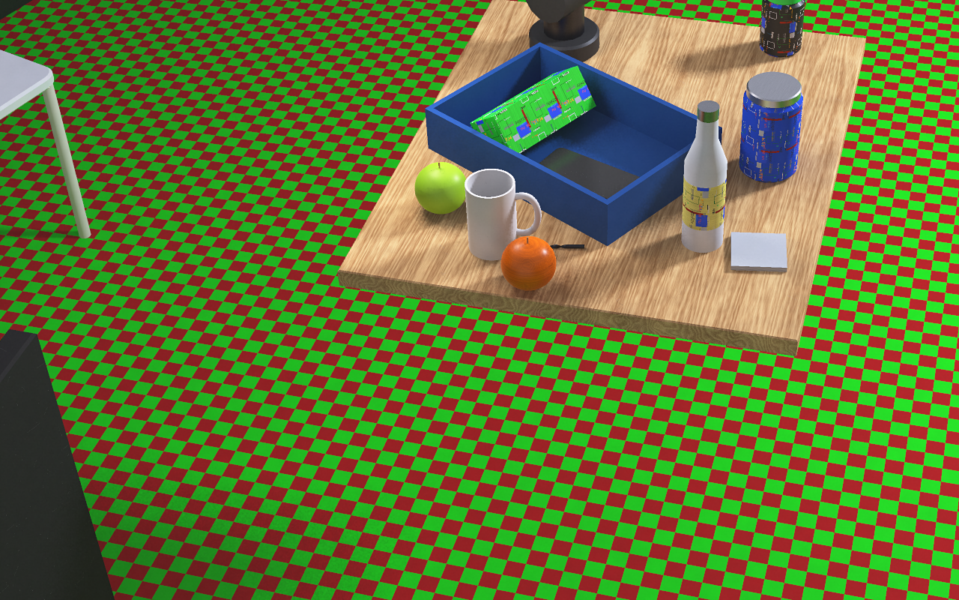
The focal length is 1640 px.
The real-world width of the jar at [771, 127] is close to 8 centimeters.
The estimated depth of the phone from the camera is 252 centimeters.
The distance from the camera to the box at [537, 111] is 254 centimeters.
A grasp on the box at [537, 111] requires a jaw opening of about 8 centimeters.
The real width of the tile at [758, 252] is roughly 8 centimeters.
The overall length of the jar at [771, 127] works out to 17 centimeters.
